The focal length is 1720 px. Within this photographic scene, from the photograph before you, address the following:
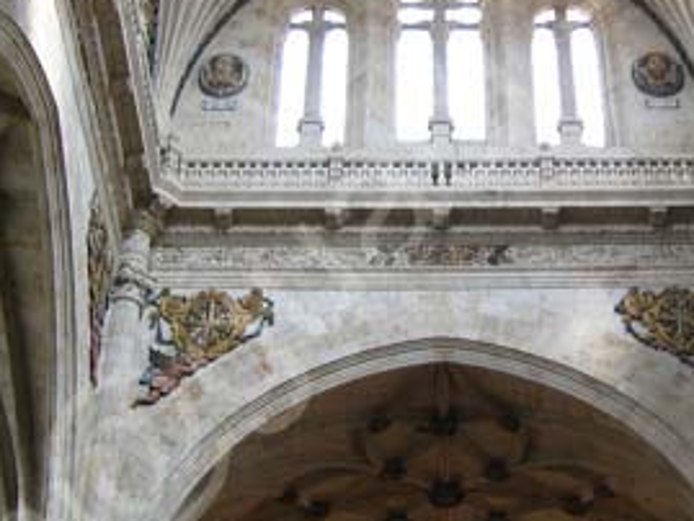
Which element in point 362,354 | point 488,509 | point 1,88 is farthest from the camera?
point 488,509

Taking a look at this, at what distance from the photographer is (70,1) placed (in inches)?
688

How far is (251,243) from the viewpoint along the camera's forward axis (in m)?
20.5

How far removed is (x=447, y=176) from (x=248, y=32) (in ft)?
14.6

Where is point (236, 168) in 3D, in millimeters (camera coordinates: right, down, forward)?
(-1353, -1124, 21155)

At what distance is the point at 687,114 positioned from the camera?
2248 centimetres

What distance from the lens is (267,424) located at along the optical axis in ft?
63.2

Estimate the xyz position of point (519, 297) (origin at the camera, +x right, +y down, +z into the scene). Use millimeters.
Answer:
(2008, 435, 19939)

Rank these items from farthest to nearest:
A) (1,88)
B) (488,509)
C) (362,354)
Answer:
(488,509), (362,354), (1,88)

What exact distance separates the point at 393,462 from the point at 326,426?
1.41 meters

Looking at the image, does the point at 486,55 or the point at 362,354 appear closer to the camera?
the point at 362,354

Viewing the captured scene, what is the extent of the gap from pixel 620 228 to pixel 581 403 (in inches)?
92.5

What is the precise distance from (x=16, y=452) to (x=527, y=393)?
5.72 metres

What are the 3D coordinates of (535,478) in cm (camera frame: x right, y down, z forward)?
(244, 282, 2230)

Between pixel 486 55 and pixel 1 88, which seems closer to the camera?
pixel 1 88

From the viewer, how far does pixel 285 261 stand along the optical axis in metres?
20.4

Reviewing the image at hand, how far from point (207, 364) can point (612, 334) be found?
4.60 metres

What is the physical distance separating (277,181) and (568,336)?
13.3 ft

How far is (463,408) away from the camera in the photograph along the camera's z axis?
20.9 metres

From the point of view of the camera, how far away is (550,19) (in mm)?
23854

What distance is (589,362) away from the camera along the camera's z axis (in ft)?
63.6

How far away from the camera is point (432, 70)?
76.2 feet
